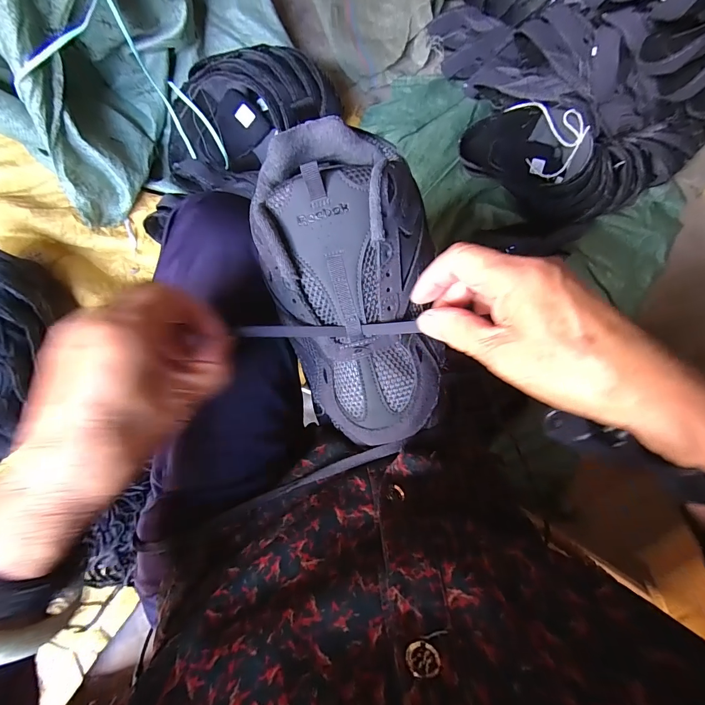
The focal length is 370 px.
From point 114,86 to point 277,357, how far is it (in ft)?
2.345

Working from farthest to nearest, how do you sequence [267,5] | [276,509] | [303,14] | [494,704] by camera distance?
[303,14] > [267,5] > [276,509] > [494,704]

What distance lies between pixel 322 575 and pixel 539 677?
0.370 feet

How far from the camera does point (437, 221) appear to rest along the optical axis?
2.603 feet

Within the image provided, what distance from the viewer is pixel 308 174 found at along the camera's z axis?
0.749 feet

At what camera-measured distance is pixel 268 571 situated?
0.735 feet

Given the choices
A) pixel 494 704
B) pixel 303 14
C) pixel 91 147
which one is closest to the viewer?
pixel 494 704

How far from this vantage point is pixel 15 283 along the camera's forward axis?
564mm

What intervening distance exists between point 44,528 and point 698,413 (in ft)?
0.986

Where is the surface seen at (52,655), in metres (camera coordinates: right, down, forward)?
(-0.515, 0.520, 0.637)

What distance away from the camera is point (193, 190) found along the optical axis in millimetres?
692

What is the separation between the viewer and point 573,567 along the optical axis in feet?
0.681

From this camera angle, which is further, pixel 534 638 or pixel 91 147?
pixel 91 147

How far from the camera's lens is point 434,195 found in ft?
2.652

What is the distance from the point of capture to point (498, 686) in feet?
0.520

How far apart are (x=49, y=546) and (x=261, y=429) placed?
16.6 centimetres

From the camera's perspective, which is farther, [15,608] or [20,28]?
[20,28]

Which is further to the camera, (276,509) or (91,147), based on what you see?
(91,147)

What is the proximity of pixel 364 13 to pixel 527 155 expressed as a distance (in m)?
0.450

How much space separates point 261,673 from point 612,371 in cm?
21.4

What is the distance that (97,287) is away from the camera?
2.186 ft

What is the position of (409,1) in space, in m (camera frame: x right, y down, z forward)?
(0.114, -0.706, 0.747)

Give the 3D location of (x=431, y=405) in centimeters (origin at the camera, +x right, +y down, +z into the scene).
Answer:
(6.1, 4.1, 28.4)
